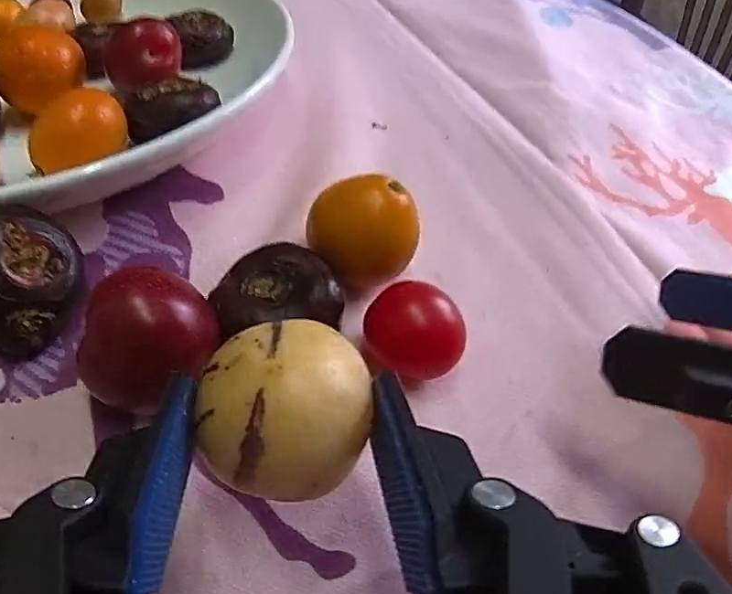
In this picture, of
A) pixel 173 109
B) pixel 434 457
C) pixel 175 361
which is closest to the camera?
pixel 434 457

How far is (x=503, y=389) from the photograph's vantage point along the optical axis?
0.177 meters

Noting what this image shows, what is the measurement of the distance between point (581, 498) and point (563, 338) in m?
0.060

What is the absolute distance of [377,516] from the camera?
5.76 inches

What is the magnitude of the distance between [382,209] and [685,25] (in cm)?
86.7

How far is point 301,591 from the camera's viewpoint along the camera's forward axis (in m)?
0.130

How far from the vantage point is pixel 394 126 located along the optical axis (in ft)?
0.869

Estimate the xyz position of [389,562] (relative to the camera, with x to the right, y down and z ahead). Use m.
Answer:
(0.008, 0.070, 0.138)

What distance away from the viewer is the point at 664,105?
1.042 feet

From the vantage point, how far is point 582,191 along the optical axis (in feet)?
0.816

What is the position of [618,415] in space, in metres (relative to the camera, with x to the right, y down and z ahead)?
(0.086, 0.040, 0.173)

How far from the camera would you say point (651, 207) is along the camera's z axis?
0.249m

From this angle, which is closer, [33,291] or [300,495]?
[300,495]

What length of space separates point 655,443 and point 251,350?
138 millimetres

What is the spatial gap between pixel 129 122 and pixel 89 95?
21 mm

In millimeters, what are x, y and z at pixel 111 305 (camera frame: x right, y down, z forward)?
(-65, 3, 134)

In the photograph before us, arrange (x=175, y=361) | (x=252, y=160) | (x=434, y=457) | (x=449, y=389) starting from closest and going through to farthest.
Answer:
1. (x=434, y=457)
2. (x=175, y=361)
3. (x=449, y=389)
4. (x=252, y=160)

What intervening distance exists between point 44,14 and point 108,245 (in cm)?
16.4

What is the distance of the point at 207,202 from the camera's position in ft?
0.700

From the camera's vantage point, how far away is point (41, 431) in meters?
0.144

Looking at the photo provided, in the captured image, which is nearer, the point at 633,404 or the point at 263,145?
the point at 633,404

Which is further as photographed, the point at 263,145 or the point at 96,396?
the point at 263,145

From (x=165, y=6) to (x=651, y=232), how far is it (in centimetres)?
30.7
